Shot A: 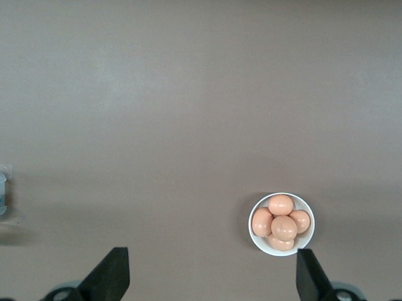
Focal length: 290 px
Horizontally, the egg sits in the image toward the right.
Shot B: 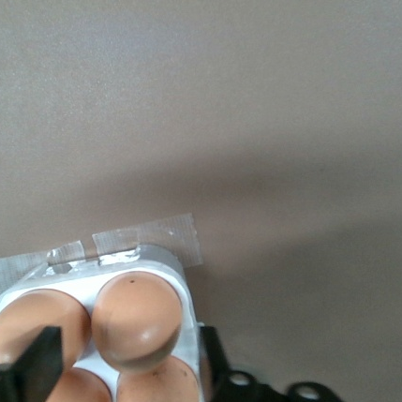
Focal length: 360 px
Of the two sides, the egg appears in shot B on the left.
